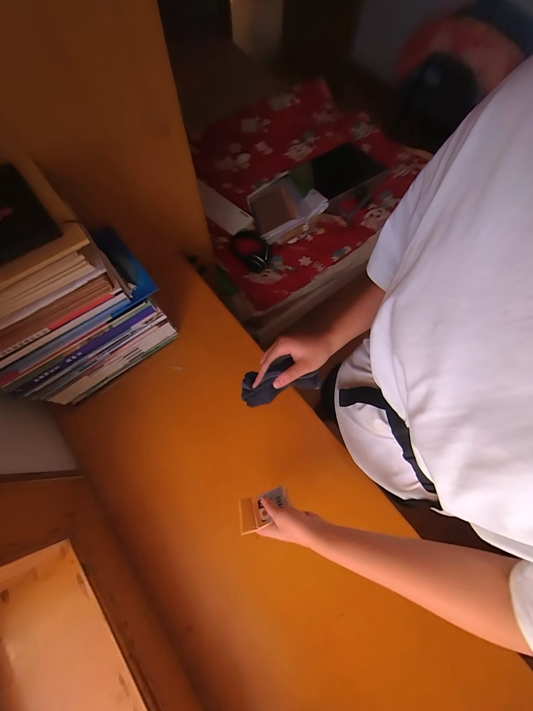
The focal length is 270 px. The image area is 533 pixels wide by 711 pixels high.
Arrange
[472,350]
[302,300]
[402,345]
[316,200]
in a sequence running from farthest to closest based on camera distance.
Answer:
[302,300] > [316,200] > [402,345] > [472,350]

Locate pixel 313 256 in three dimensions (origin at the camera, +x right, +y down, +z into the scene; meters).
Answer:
(0.196, -0.411, 1.113)

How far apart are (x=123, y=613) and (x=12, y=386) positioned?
426mm

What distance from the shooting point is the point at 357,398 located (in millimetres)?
432

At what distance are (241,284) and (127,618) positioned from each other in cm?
94.9

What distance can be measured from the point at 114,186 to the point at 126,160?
3.21 inches

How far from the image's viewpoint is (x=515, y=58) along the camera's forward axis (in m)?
1.347

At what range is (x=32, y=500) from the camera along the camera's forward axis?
0.432 meters

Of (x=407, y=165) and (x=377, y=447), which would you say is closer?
(x=377, y=447)

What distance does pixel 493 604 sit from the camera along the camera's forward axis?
280 mm

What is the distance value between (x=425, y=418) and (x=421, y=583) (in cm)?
21.0

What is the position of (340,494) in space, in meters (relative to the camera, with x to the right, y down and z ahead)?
(0.164, 0.307, 0.591)

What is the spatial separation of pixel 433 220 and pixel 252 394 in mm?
303

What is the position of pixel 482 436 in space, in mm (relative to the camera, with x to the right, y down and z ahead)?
(177, 66, 219)

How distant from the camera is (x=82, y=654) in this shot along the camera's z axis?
407mm

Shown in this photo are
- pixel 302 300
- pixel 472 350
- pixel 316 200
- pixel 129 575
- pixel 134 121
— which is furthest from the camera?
pixel 302 300

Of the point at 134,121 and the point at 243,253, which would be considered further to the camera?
the point at 243,253

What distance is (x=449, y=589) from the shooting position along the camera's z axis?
0.302 meters

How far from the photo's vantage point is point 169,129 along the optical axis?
18.30 inches

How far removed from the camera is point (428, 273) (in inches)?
10.09

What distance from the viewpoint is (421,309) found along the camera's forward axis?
266 millimetres

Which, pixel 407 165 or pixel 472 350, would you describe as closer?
pixel 472 350

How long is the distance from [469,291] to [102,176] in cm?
63.1
